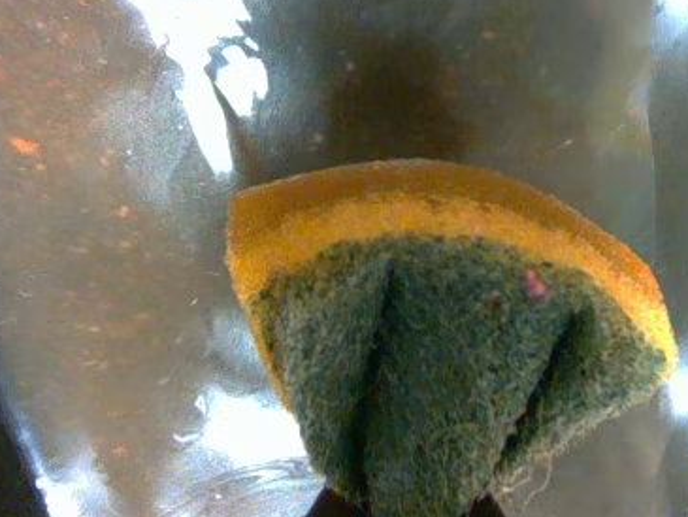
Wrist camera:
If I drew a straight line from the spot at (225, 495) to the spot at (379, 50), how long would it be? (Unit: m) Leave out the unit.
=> 0.119
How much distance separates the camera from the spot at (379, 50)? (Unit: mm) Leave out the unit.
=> 125
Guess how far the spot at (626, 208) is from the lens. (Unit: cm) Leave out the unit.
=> 13.7
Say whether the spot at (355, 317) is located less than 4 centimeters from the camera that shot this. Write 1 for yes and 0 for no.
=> 0
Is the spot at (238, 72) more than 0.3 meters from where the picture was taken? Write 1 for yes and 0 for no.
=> 0
